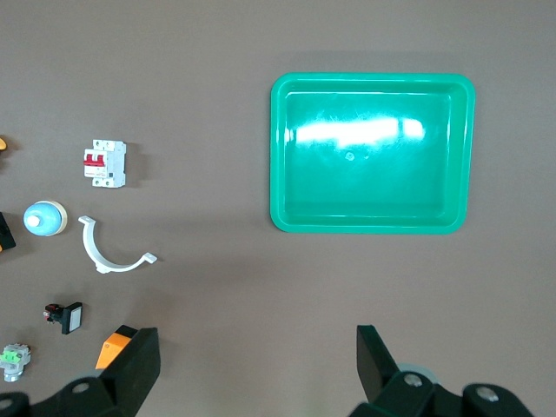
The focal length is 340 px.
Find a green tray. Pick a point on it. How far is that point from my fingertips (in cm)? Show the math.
Where the fingertips would meet: at (257, 332), depth ≈ 16.4 cm
Green tray: at (371, 148), depth ≈ 58.0 cm
Forward = object depth - fingertip depth = 58.0 - 16.4 = 41.6 cm
Right of the fingertips ≈ 16.8 cm
Down from the fingertips ≈ -16.6 cm
Distance = sqrt(forward^2 + right^2 + down^2) = sqrt(41.6^2 + 16.8^2 + (-16.6)^2) = 47.8 cm
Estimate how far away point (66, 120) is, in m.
0.588
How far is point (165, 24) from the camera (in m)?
0.563
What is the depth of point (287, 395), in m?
0.647
